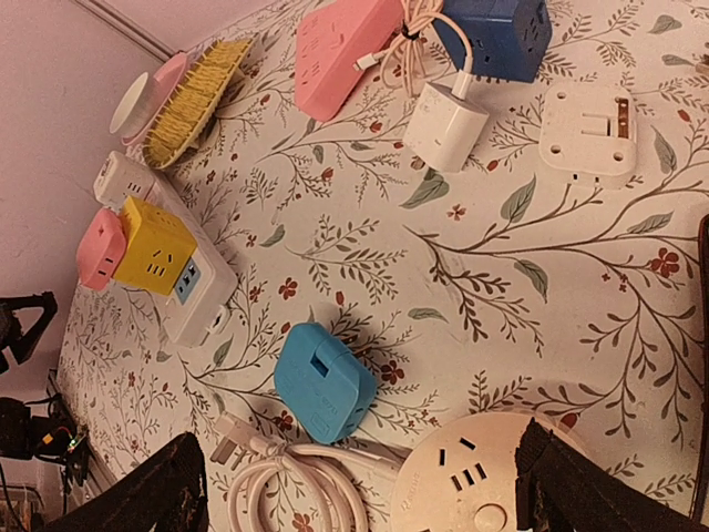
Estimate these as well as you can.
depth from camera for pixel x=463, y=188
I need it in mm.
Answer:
223 mm.
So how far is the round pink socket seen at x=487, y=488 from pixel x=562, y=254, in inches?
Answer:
4.8 in.
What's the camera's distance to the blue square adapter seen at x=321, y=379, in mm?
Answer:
206 mm.
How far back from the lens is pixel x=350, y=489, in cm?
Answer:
19.4 cm.
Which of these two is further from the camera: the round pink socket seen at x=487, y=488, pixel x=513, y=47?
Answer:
Pixel x=513, y=47.
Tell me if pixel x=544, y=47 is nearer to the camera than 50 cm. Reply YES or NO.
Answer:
YES.
